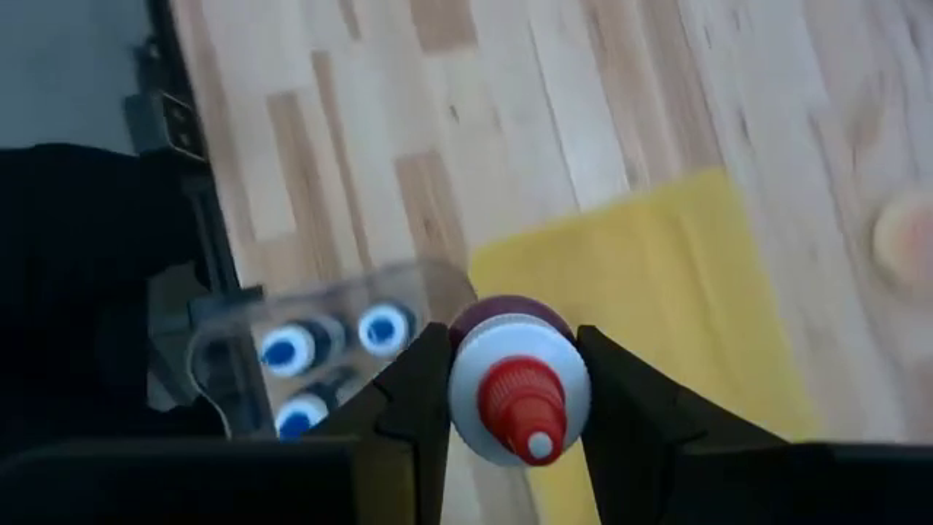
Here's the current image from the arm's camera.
the red cap at x=522, y=413 real width: 1.4 centimeters
the red cap at x=522, y=413 depth (from camera): 7.3 centimeters
